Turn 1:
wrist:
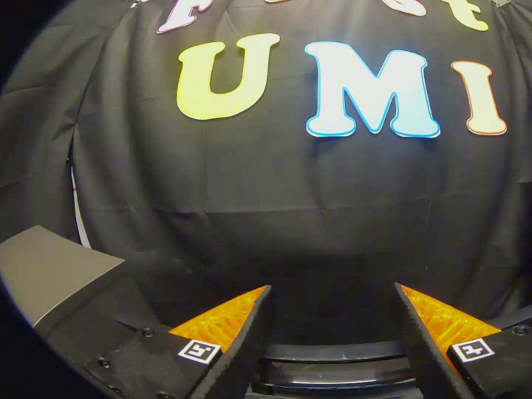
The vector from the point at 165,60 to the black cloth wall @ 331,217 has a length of 79.5 centimetres.
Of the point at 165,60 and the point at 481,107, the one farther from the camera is the point at 165,60.
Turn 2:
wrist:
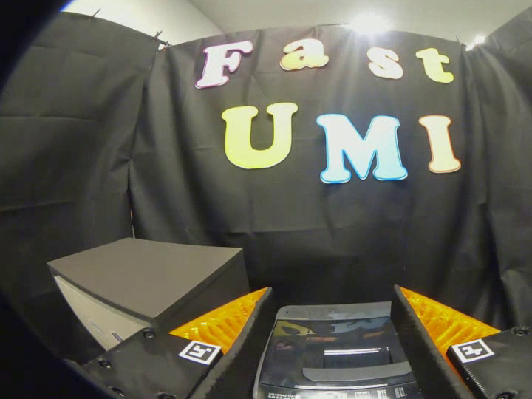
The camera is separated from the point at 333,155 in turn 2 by 85.9 centimetres.
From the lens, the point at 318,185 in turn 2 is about 88.7 centimetres away.
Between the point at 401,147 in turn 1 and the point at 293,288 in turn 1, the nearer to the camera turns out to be the point at 401,147 in turn 1.
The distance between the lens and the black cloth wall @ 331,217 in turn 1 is 55.6 centimetres.
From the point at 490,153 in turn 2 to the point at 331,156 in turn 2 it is 72.8 centimetres.
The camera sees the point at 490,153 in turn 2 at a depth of 68.5 centimetres.
